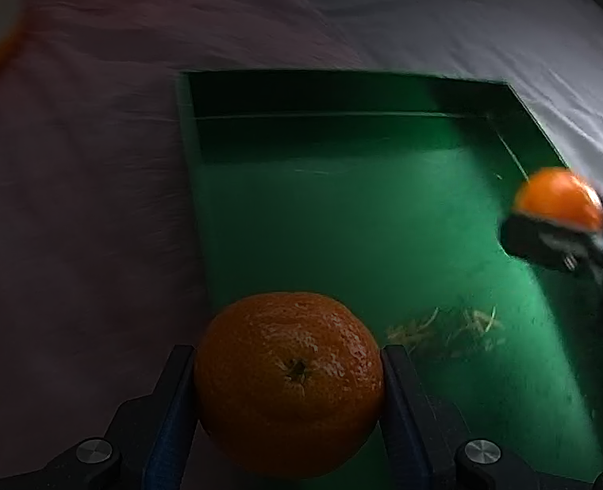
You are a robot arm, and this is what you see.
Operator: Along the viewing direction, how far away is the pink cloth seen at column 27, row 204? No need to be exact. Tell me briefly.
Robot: Somewhere near 0.21 m.
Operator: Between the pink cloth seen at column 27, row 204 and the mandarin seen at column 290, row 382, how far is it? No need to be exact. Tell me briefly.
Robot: Straight line: 0.18 m.
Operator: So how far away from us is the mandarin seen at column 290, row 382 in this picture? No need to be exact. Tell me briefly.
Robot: 0.09 m.
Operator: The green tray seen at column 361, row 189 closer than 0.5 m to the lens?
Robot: Yes.
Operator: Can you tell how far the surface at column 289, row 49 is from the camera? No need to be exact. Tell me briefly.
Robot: Maybe 0.32 m.
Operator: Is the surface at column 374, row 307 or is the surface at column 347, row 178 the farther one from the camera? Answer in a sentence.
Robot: The surface at column 347, row 178 is farther.
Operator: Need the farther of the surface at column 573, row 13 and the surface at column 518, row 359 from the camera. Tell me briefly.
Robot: The surface at column 573, row 13, I'd say.
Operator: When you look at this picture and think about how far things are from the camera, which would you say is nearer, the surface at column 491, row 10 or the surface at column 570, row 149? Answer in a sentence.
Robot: The surface at column 570, row 149 is the nearer one.
